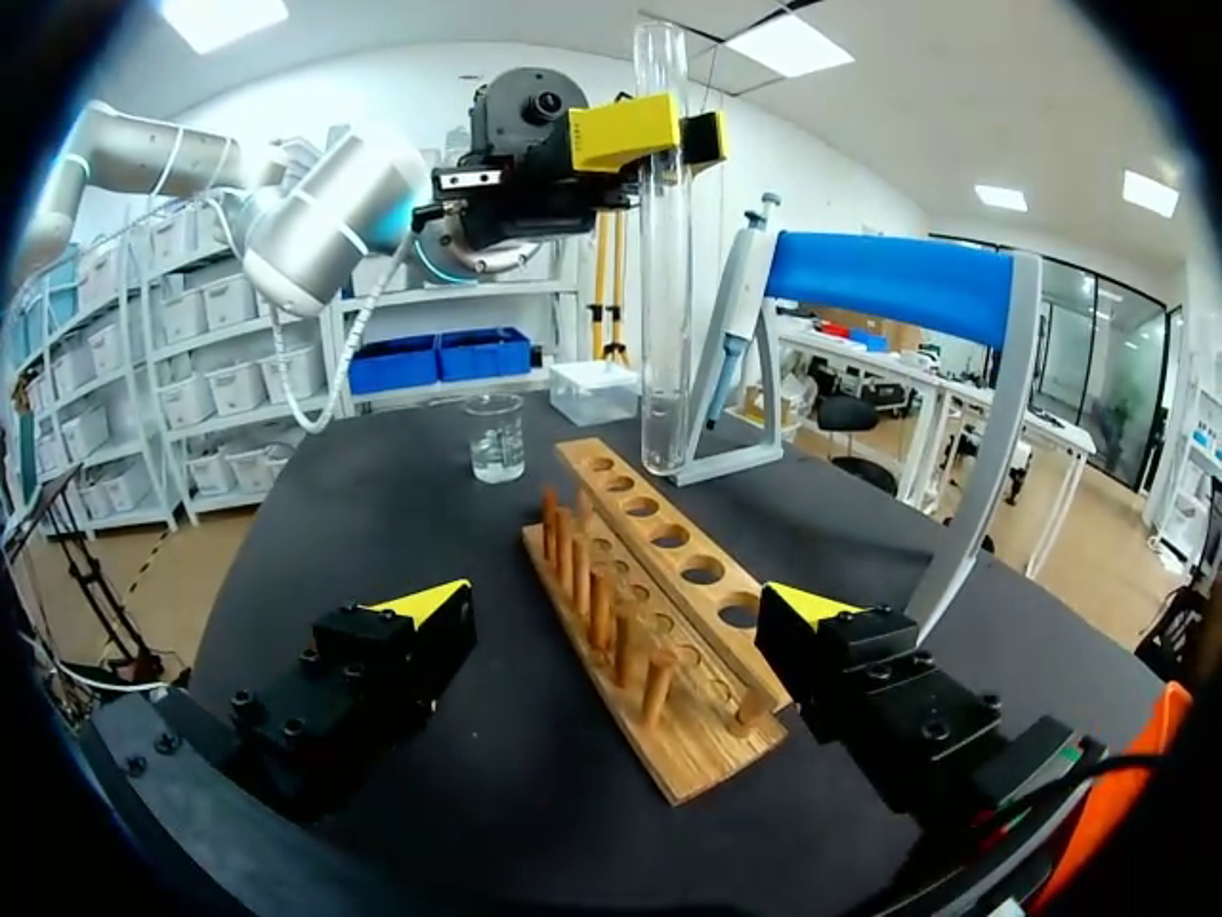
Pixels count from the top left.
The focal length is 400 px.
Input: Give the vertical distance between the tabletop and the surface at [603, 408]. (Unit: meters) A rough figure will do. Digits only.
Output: 0.02
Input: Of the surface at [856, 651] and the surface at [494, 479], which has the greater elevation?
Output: surface at [856, 651]
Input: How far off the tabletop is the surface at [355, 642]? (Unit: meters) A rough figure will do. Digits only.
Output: 0.15
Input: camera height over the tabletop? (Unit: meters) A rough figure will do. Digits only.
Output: 0.21
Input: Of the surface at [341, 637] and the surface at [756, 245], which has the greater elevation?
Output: surface at [756, 245]
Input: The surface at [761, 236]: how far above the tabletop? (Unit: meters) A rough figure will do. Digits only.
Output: 0.26
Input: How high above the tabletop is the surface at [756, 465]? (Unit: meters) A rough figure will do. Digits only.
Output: 0.00
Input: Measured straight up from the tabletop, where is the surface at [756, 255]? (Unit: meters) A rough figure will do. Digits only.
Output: 0.24
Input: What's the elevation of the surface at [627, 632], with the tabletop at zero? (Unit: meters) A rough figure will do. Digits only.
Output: 0.06
